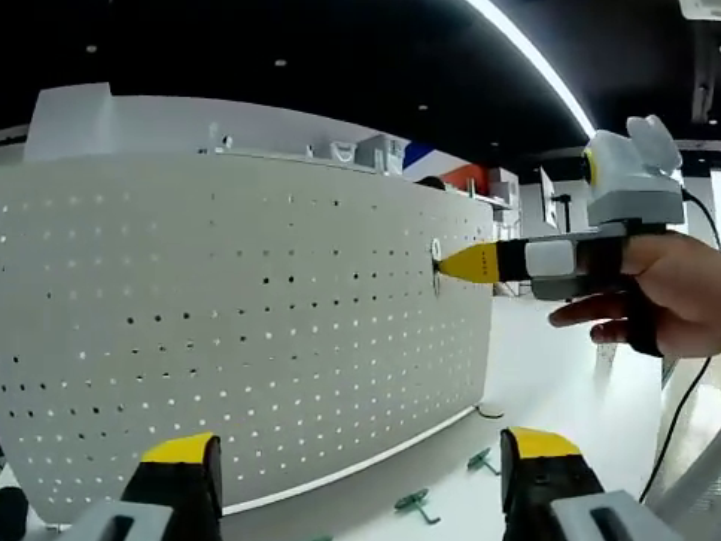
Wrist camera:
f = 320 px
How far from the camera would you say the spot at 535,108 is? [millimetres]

2970

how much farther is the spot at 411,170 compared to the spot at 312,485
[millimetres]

3588

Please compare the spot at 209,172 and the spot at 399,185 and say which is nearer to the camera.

spot at 209,172

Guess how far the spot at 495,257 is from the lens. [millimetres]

188

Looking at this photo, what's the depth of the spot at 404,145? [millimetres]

3784

